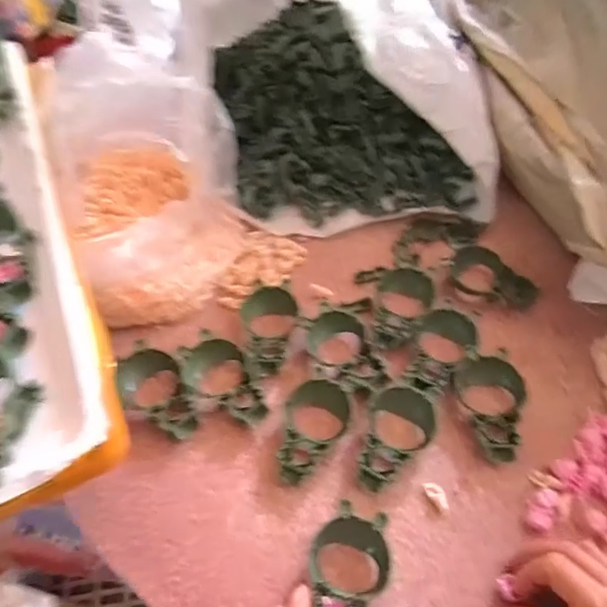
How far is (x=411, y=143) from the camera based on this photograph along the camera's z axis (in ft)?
2.169

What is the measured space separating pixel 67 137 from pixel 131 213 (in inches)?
4.57

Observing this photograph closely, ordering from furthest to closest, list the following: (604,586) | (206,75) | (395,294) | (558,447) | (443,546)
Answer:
(206,75) → (395,294) → (558,447) → (443,546) → (604,586)

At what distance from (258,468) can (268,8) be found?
0.718m

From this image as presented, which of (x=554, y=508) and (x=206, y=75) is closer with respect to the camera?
(x=554, y=508)

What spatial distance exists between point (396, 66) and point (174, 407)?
1.368 feet

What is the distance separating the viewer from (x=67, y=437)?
301 mm

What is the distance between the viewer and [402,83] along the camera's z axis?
0.558 metres

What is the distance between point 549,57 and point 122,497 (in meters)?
0.702

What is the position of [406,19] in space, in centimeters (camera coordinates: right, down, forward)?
(10.8, -29.9, 55.6)

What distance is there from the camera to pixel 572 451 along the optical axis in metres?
0.438

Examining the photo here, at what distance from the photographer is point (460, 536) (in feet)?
1.314

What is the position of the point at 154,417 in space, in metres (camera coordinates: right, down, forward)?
(-0.132, 0.102, 0.444)

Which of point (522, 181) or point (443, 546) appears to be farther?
point (522, 181)

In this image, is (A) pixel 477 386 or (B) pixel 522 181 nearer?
(A) pixel 477 386

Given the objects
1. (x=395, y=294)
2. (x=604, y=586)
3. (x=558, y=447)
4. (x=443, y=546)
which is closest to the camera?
(x=604, y=586)

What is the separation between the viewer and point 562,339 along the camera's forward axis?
517 millimetres

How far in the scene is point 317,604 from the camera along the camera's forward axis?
0.356 metres

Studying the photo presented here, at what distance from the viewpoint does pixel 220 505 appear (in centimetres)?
41.7

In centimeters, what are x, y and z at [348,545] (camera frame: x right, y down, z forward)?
(3.5, 18.9, 38.9)

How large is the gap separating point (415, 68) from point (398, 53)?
0.024 metres

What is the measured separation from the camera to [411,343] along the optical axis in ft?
1.624

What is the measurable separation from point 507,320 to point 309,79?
1.296 feet
